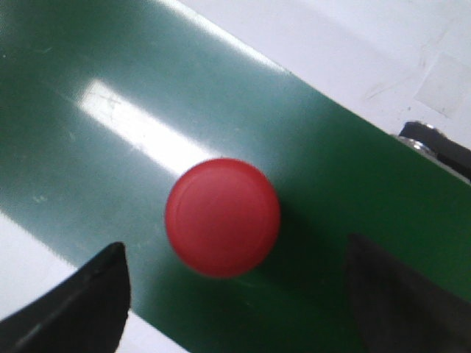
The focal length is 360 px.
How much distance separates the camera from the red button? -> Roughly 11.7 cm.
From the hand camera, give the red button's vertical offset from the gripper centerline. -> Moving 1.7 cm up aligns it.
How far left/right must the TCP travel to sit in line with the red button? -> It's 0.6 cm left.
